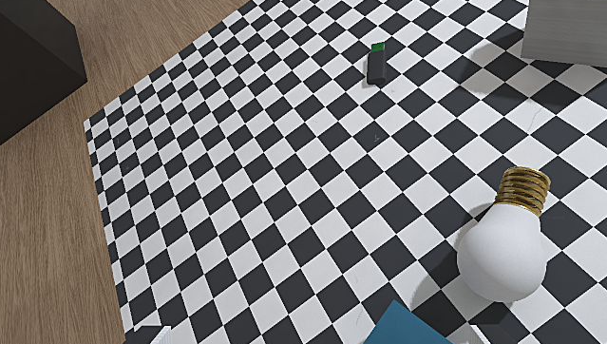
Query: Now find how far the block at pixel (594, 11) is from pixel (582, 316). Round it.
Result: 19 centimetres
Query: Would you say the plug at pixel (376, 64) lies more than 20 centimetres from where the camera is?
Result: yep
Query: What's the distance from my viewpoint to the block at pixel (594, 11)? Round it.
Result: 21 centimetres
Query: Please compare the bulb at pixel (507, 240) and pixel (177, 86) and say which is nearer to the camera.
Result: the bulb at pixel (507, 240)
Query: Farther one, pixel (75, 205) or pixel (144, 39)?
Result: pixel (144, 39)
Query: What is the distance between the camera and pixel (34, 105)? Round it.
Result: 188 centimetres
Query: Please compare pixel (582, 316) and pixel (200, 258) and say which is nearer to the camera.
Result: pixel (582, 316)
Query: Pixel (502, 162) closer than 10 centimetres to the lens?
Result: nope
